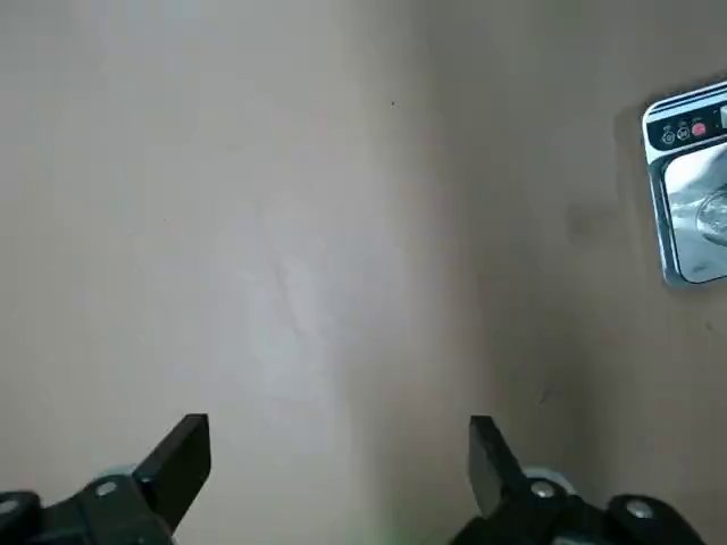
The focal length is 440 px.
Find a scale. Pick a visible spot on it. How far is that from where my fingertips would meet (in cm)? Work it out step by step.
Where the fingertips would meet: pixel (342, 421), depth ~ 15.6 cm
Scale: pixel (685, 125), depth ~ 44.9 cm
Ahead = object depth - fingertip depth = 44.9 - 15.6 = 29.3 cm
Right of the fingertips ~ 33.7 cm
Down from the fingertips ~ -20.9 cm
Distance = sqrt(ahead**2 + right**2 + down**2) = sqrt(29.3**2 + 33.7**2 + (-20.9)**2) = 49.3 cm
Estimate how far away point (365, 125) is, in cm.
48.7
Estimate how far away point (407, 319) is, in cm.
53.6
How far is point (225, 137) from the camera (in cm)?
50.0
